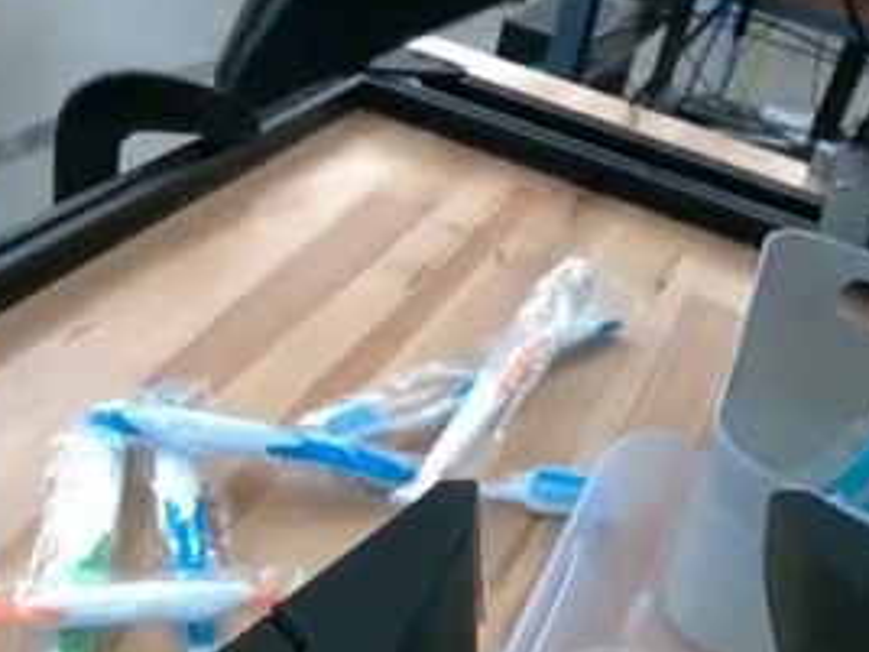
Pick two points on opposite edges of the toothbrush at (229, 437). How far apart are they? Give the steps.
Actual span ≈ 12.1 cm
Endpoints: (88, 414), (417, 468)
Apparent span = √((417 - 88)² + (468 - 414)²) = 333 px
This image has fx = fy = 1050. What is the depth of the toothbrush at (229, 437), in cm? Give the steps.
Distance from the camera = focal length × actual span / apparent span = 1050 × 12.1 / 333 = 38.2 cm
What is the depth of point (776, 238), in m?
0.480
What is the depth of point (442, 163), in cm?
69.0
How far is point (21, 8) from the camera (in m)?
3.286
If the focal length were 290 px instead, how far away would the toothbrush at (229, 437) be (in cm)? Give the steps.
Distance from the camera = focal length × actual span / apparent span = 290 × 12.1 / 333 = 10.5 cm
